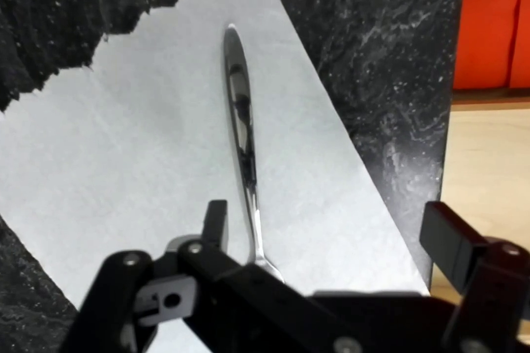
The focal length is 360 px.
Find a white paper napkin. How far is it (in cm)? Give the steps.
Position in the image: (100, 163)
Endpoints: (49, 274), (341, 124)
Size in pixels = √((341 - 49)² + (274 - 124)²) = 328 px
Physical size ≈ 19.4 cm
Depth = focal length × physical size / size in pixels = 360 × 19.4 / 328 = 21.3 cm
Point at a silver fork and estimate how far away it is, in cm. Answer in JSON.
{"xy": [238, 84], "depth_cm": 19.0}
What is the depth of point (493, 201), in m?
0.376
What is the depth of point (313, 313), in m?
0.078
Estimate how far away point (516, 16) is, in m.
0.312
